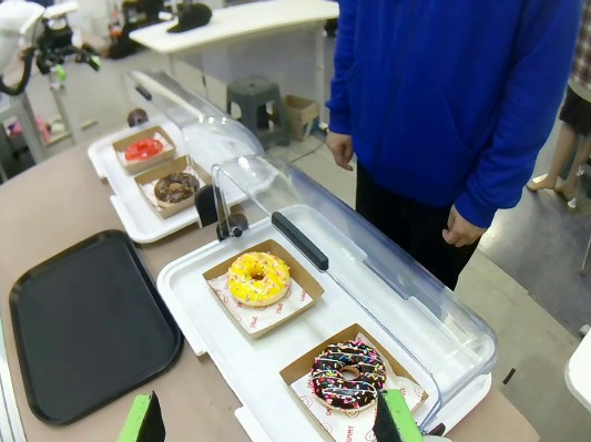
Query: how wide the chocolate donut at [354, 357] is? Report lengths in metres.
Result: 0.091 m
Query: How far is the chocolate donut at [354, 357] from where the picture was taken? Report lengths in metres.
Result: 0.490 m
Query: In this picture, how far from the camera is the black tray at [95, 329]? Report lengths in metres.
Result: 0.580 m
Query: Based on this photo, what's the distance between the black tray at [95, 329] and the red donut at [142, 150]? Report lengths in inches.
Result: 18.3 in
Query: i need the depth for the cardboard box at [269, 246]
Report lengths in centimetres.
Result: 64.9 cm
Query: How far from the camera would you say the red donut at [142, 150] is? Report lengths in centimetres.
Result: 85.3 cm
